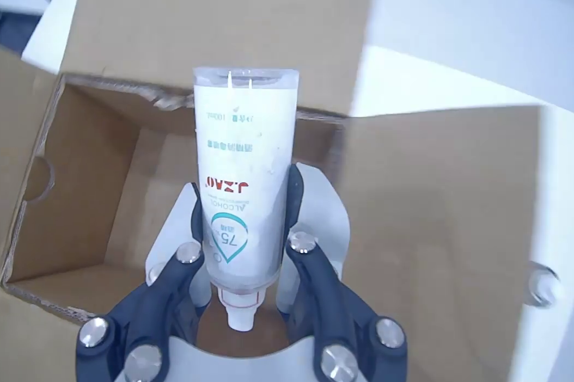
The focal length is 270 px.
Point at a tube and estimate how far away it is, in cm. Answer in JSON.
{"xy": [240, 131], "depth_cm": 9.0}
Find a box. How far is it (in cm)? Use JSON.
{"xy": [93, 192], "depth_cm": 35.2}
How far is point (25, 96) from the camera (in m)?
0.255
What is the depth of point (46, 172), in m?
0.281
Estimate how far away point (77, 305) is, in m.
0.233
